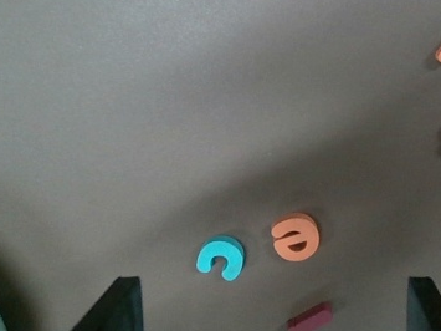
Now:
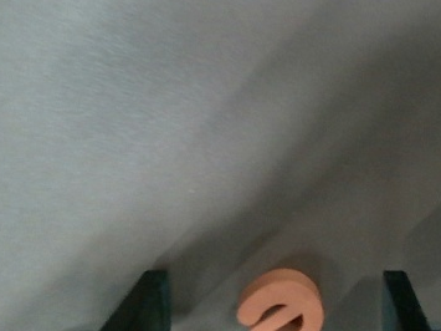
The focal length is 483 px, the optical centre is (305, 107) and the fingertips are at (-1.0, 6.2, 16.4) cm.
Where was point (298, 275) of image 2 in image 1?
[310, 219]
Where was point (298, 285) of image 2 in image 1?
[310, 224]
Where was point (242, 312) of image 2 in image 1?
[274, 229]
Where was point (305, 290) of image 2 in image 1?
[313, 227]
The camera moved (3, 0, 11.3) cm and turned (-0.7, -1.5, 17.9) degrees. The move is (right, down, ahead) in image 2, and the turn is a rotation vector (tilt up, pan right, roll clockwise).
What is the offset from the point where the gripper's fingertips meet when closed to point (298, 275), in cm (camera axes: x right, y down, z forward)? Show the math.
Match in image 1: (310, 219)
Lens distortion: small
Without the rotation = (310, 219) rotated by (0.7, 1.5, -17.9) degrees = (356, 204)
Parallax in y = 204 − 275 = -71 px
Pixels from centre = 204 − 107 = 97 px
Depth = (focal length × move down − pixels from centre × move ahead) / parallax = (483 × 0 − 97 × 11.3) / (-71) = (0 − 1096.1) / (-71) = -1096.1 / (-71) = 15.4 cm
Right of the camera = (x − centre x) × depth / focal length = (298 − 305) × 15.4 / 483 = -0.2 cm
Down from the camera = (y − centre y) × depth / focal length = (275 − 107) × 15.4 / 483 = 5.4 cm
From the fingertips = (right, down, depth) − fingertips = (-0.2, 5.4, 15.4) − (-1.0, 6.2, 16.4) = (0.8, -0.8, -1.0) cm
Between the fingers? yes
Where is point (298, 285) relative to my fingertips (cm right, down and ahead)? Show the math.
Match in image 1: (310, 224)
Lens distortion: small
Without the rotation = (310, 224) rotated by (0.7, 1.5, -17.9) degrees = (357, 209)
Parallax in y = 209 − 285 = -76 px
Pixels from centre = 209 − 107 = 102 px
Depth = (focal length × move down − pixels from centre × move ahead) / parallax = (483 × 0 − 102 × 11.3) / (-76) = (0 − 1152.6) / (-76) = -1152.6 / (-76) = 15.2 cm
Right of the camera = (x − centre x) × depth / focal length = (298 − 305) × 15.2 / 483 = -0.2 cm
Down from the camera = (y − centre y) × depth / focal length = (285 − 107) × 15.2 / 483 = 5.6 cm
From the fingertips = (right, down, depth) − fingertips = (-0.2, 5.6, 15.2) − (-1.0, 6.2, 16.4) = (0.8, -0.6, -1.2) cm
Between the fingers? yes
